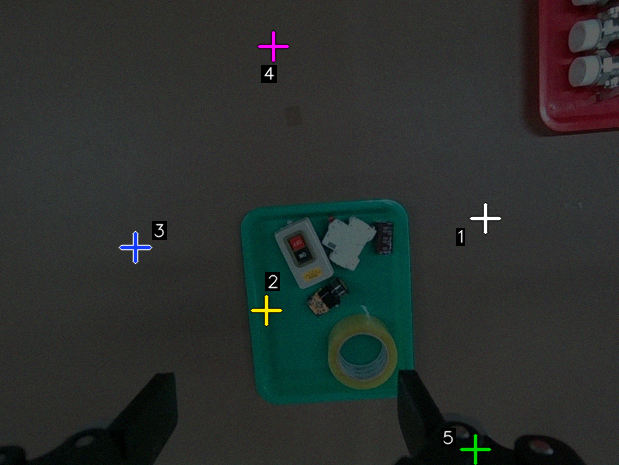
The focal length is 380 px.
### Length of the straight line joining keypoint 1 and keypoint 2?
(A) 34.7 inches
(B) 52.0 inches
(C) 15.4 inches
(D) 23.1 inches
C

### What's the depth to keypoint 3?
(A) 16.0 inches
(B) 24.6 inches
B

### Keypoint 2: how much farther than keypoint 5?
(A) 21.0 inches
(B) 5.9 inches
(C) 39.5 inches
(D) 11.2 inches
A

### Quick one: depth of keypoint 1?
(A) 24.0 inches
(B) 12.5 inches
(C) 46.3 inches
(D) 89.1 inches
A

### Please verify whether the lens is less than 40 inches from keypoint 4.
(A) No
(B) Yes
B

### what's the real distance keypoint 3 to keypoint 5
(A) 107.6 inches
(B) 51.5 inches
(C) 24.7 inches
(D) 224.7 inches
C

